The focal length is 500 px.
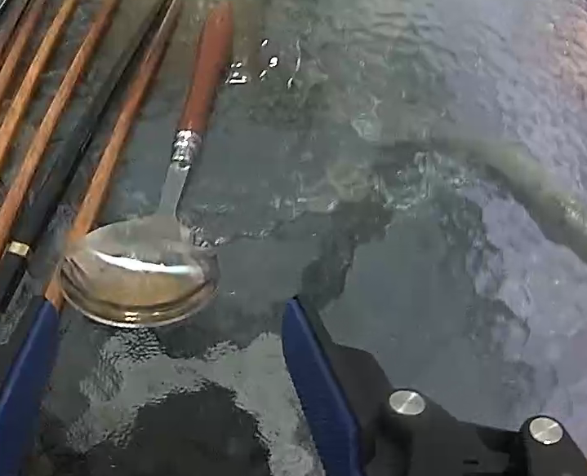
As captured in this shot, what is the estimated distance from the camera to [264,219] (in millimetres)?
176

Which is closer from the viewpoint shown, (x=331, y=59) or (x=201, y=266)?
(x=201, y=266)

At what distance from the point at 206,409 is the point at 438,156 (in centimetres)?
14.1

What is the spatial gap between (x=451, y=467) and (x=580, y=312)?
143mm

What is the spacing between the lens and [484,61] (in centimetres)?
26.5

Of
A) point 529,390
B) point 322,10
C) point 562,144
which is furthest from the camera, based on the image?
point 322,10

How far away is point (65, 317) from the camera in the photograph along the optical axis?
141 millimetres

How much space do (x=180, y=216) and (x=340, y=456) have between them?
11.1cm

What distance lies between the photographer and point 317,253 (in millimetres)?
172

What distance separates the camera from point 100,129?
0.184 meters

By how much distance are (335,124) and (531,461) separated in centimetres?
16.5

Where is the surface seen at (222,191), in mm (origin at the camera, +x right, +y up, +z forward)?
(-26, 17, 180)

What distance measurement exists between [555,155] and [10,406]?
0.820ft

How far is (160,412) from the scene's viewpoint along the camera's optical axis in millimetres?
133

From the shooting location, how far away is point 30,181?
6.28 inches

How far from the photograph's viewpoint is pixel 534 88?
0.857ft

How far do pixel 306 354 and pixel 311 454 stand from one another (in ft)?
0.154

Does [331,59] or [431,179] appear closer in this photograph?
[431,179]

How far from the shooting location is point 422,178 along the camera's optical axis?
0.202 meters

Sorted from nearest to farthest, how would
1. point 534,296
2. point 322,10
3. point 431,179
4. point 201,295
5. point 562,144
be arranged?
1. point 201,295
2. point 534,296
3. point 431,179
4. point 562,144
5. point 322,10

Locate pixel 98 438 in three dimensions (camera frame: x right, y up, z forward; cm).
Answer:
(-5.1, -5.8, 12.4)

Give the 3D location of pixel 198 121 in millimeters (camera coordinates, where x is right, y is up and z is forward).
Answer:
(-36, 45, 186)

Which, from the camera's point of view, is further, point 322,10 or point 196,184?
point 322,10
